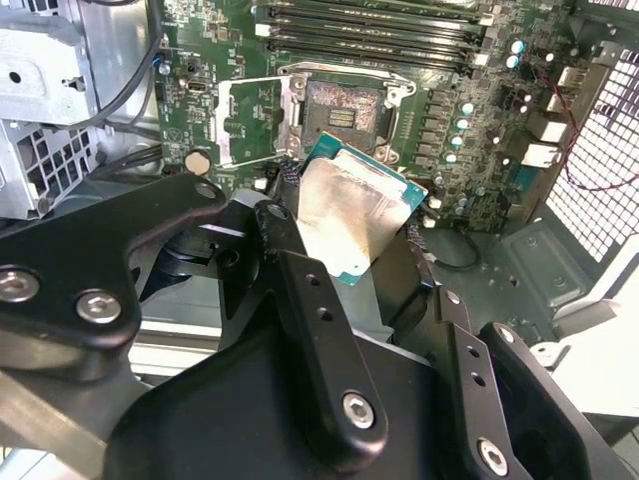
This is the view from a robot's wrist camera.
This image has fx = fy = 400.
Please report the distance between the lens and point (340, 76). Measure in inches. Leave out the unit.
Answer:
11.3
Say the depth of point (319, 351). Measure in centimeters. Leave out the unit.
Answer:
6.9
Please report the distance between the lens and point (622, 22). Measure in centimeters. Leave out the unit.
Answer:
22.5
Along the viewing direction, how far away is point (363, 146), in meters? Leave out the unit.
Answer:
0.317
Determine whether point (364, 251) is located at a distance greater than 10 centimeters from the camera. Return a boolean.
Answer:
true
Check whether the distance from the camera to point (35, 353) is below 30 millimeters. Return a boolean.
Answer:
false
